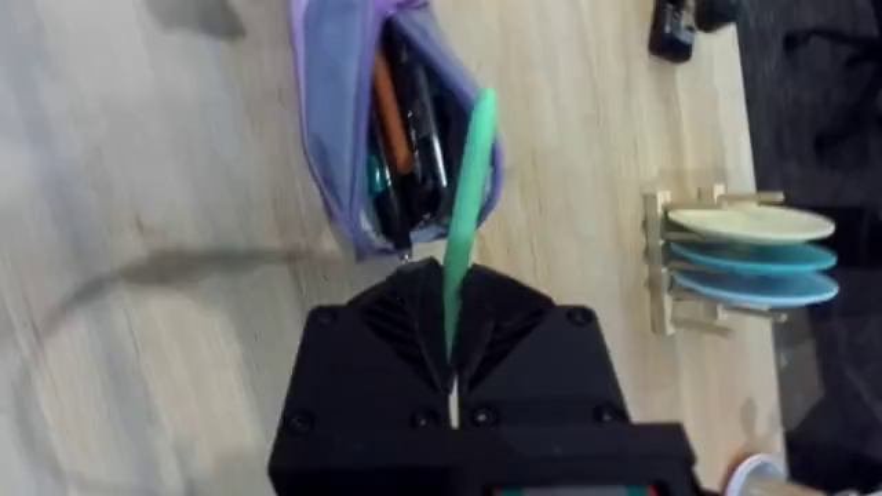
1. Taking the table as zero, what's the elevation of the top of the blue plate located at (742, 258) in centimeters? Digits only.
12.0
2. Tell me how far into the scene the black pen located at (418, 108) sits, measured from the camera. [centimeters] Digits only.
31.9
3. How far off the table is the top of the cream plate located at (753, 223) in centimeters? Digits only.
11.6
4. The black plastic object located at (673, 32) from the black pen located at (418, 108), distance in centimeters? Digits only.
25.7
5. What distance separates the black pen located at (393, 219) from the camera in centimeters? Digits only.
31.1
